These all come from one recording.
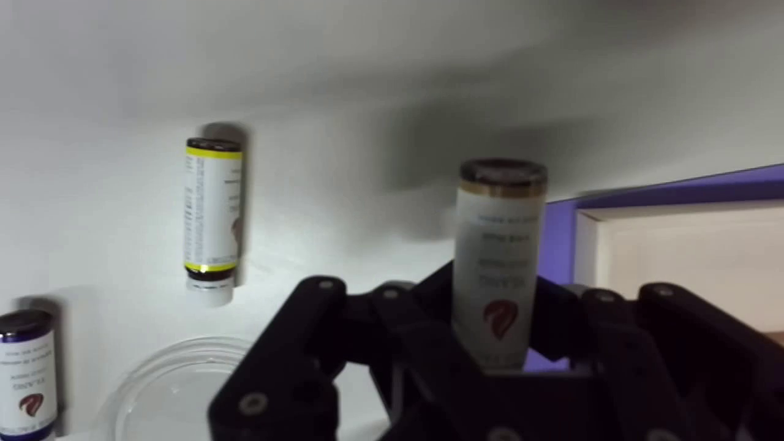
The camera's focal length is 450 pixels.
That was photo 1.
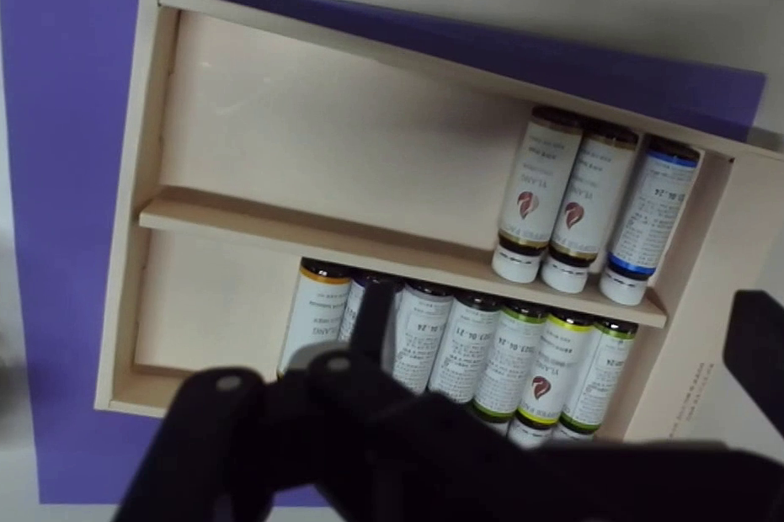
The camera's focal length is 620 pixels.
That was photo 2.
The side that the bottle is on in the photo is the right.
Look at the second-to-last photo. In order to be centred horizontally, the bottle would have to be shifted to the right.
